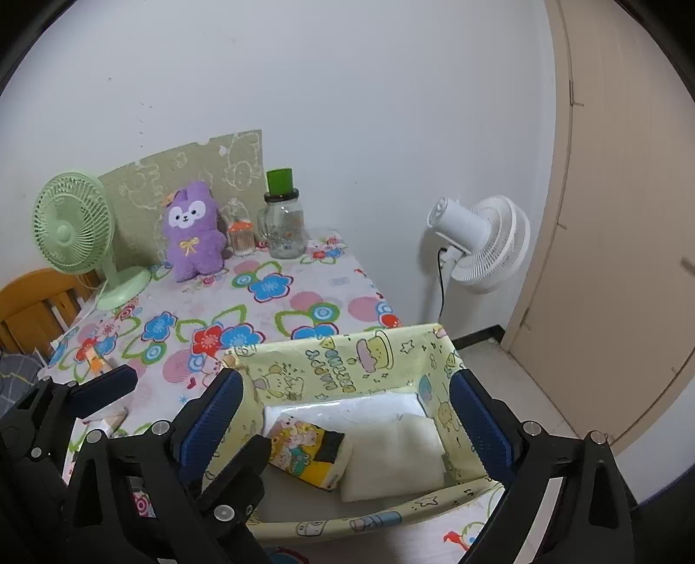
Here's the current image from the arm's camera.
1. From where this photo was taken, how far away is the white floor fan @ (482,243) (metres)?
about 0.623 metres
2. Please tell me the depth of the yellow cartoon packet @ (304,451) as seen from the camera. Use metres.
about 0.191 metres
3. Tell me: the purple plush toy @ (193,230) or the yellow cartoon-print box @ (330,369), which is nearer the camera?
the yellow cartoon-print box
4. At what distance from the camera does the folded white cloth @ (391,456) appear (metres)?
about 0.193 metres
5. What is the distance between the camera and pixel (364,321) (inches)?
about 15.4 inches
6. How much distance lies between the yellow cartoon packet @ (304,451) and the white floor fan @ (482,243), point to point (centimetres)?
about 64.1 centimetres
